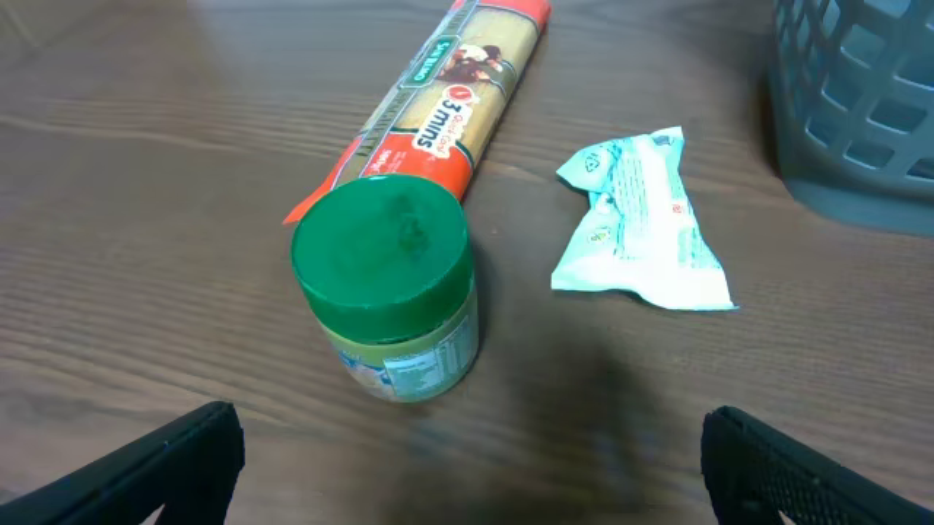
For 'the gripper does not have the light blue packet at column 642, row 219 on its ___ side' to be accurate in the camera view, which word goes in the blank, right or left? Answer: left
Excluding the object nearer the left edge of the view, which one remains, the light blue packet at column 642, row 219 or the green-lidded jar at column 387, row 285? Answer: the light blue packet
